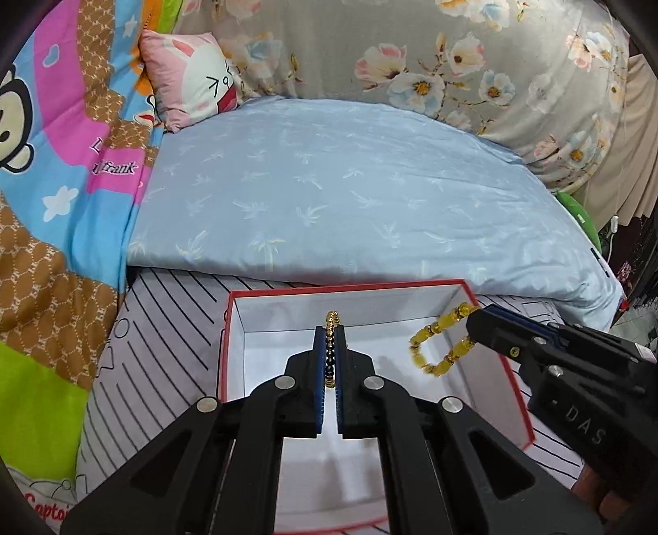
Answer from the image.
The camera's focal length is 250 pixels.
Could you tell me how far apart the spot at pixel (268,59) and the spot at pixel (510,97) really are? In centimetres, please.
94.9
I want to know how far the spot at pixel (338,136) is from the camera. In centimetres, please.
55.8
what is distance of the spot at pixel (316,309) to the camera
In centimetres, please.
22.4
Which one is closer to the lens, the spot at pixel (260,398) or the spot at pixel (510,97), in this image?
spot at pixel (260,398)
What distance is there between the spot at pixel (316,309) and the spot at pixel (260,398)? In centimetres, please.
15.5
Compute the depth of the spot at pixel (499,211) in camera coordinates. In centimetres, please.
44.1
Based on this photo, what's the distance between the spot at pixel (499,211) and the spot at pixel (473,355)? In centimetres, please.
37.5
